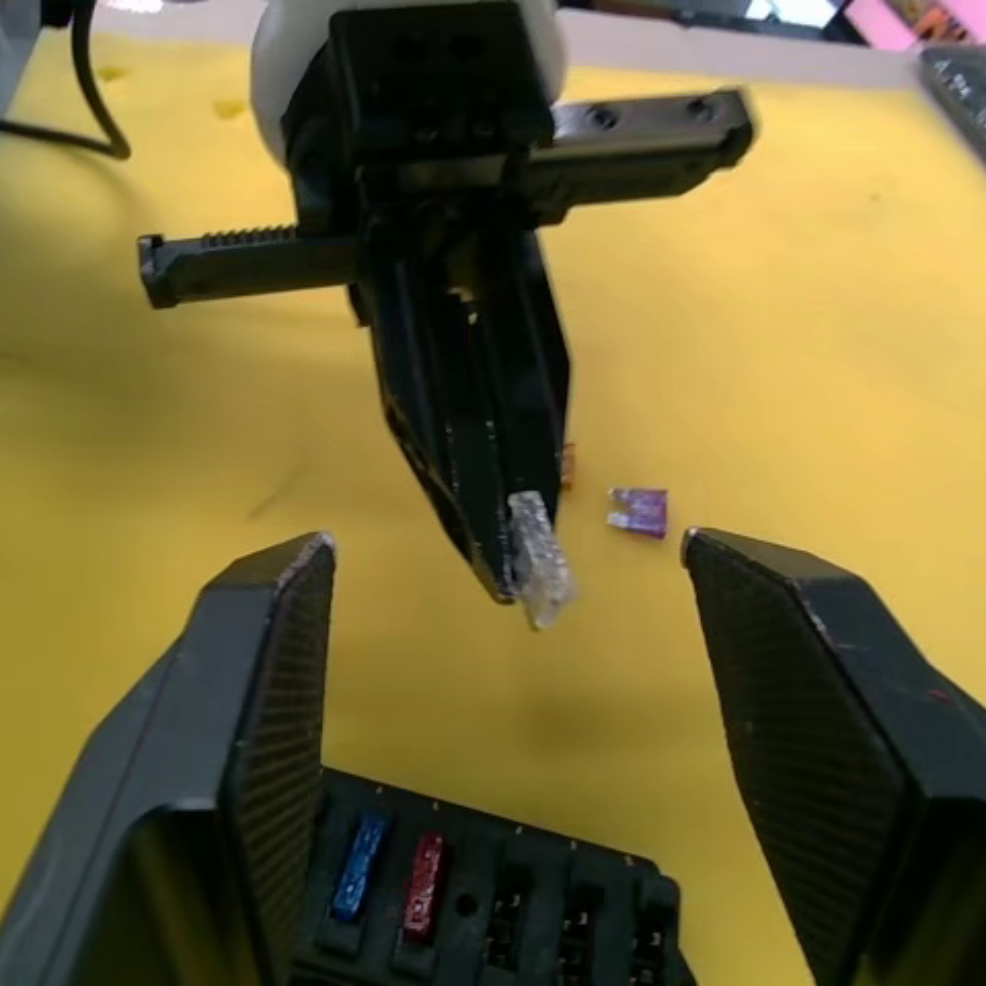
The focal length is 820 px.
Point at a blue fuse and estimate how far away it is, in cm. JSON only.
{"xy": [360, 869], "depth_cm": 16.0}
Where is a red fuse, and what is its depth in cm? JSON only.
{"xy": [422, 882], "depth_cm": 16.0}
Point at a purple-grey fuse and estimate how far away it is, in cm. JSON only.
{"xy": [641, 508], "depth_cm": 26.2}
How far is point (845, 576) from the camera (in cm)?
7.7
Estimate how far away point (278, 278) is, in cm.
17.2
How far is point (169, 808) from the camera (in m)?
0.06
